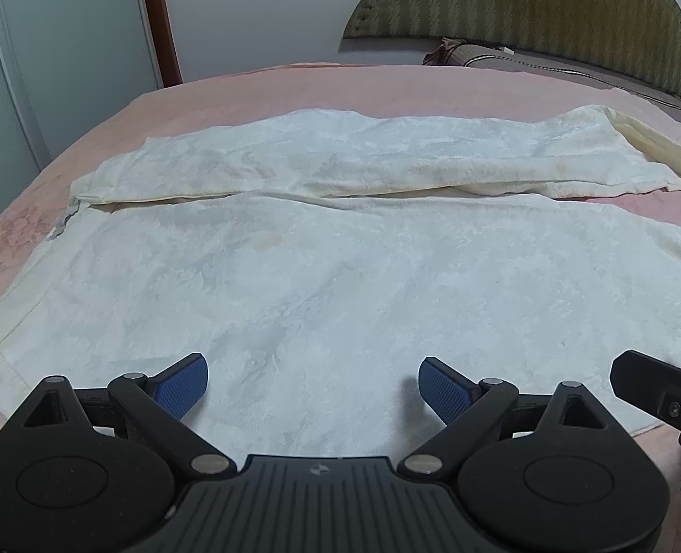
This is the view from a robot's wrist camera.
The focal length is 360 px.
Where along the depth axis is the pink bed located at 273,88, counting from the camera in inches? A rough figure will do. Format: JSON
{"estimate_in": 24}
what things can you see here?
there's a white cloth on a pink-covered bed, a greenish striped headboard, part of a wall and a pale panel, and a black gripper in front.
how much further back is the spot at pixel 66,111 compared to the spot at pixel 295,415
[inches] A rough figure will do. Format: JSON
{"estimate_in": 23}
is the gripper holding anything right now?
no, its jaws are open with nothing between them.
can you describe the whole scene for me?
a robot gripper with blue pads is facing a bed with a pink cover. a big white cloth is spread over it, with its far side folded or bunched up. behind it there's a greenish headboard and a plain wall.
